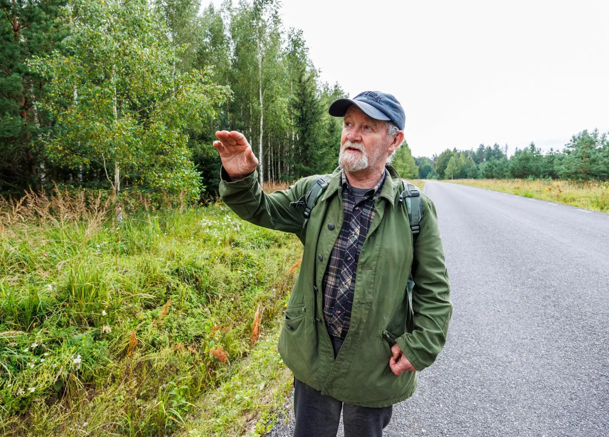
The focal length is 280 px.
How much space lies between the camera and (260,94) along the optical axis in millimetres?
16359

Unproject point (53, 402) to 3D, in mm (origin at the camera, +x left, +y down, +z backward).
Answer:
(2120, 1554, -2348)

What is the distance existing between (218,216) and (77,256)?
324cm

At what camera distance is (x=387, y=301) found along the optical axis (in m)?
1.33

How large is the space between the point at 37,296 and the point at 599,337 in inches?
235

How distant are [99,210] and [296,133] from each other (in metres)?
12.1

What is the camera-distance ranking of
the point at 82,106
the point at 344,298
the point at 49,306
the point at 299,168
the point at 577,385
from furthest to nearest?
the point at 299,168
the point at 82,106
the point at 49,306
the point at 577,385
the point at 344,298

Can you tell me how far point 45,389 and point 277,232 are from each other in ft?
14.1

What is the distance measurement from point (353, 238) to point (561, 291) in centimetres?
458

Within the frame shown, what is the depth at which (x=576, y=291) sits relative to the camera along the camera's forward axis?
13.5 feet

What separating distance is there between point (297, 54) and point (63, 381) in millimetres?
21348

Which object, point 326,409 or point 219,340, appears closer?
point 326,409

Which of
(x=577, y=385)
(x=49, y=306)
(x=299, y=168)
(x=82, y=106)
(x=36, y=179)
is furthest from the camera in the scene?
(x=299, y=168)

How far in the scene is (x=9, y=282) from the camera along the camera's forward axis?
2895 mm

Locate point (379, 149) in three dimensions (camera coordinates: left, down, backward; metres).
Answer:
(-0.40, -0.37, -1.50)

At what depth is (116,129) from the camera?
20.5 feet

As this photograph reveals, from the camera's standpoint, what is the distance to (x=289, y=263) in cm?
489

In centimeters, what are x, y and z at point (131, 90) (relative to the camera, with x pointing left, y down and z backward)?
(430, -318, -693)

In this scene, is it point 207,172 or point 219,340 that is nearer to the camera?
point 219,340

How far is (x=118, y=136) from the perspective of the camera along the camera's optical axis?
20.5 feet

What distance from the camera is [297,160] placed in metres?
16.4

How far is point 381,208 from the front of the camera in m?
1.37

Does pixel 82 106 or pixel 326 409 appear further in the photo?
pixel 82 106
